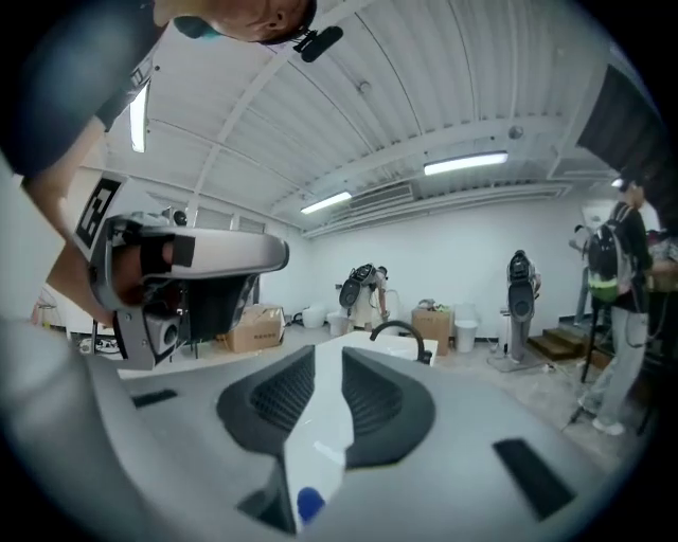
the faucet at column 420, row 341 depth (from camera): 0.46 metres
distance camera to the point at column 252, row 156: 1.87 metres
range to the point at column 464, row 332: 1.78 metres
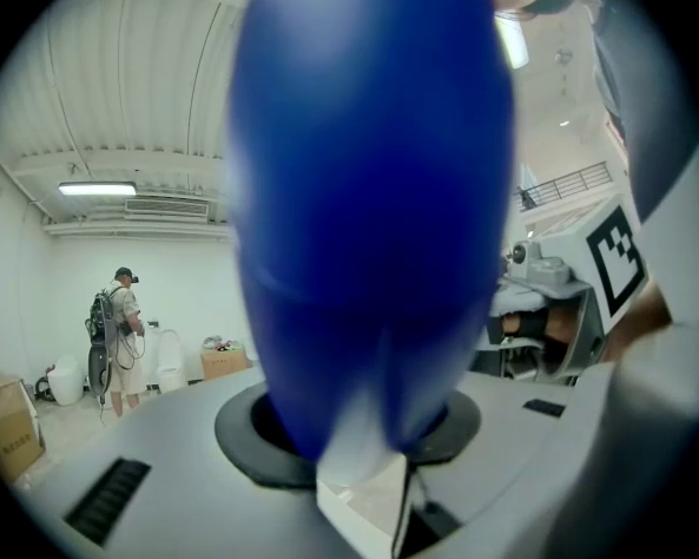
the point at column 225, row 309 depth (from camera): 2.57 metres
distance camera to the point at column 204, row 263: 2.44 metres
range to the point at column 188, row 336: 2.10 metres
